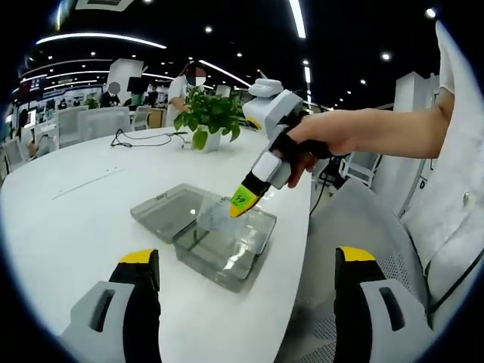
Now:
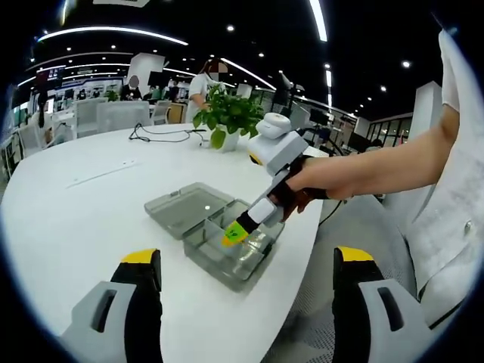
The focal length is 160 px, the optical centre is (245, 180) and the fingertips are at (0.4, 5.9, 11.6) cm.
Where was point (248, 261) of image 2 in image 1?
[243, 259]
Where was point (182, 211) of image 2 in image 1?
[170, 214]
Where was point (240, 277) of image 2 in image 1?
[237, 277]
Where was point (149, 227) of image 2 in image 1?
[137, 232]
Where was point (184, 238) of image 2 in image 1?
[175, 241]
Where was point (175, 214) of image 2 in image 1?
[162, 217]
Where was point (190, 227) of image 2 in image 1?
[180, 229]
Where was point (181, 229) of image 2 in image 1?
[171, 232]
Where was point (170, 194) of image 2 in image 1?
[156, 198]
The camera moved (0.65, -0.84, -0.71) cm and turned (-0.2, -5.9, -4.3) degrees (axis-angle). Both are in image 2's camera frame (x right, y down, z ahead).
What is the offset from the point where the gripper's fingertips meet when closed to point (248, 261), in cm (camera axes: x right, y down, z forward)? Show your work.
Same point in image 1: (243, 259)
Lens distortion: small
Without the rotation = (243, 259) rotated by (0.2, 5.9, 4.3) degrees = (254, 259)
Disparity in x = 254 − 248 = 6 px, too small to triangulate
Depth ≈ 25.1 cm
Right of the camera ≈ 0.6 cm
Down from the camera ≈ 14.0 cm
Offset = (right, down, depth) − fingertips = (0.6, 14.0, 25.1) − (0.4, 5.9, 11.6) = (0.2, 8.1, 13.5) cm
Is that point where the fingertips would close? no
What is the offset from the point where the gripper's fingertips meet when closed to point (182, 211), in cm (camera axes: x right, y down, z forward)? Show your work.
Same point in image 1: (170, 214)
Lens distortion: small
Without the rotation = (170, 214) rotated by (0.2, 5.9, 4.3) degrees = (187, 207)
Disparity in x = 187 − 182 = 5 px, too small to triangulate
Depth ≈ 28.8 cm
Right of the camera ≈ -12.1 cm
Down from the camera ≈ 6.0 cm
Offset = (right, down, depth) − fingertips = (-12.1, 6.0, 28.8) − (0.4, 5.9, 11.6) = (-12.5, 0.1, 17.2) cm
Is that point where the fingertips would close? no
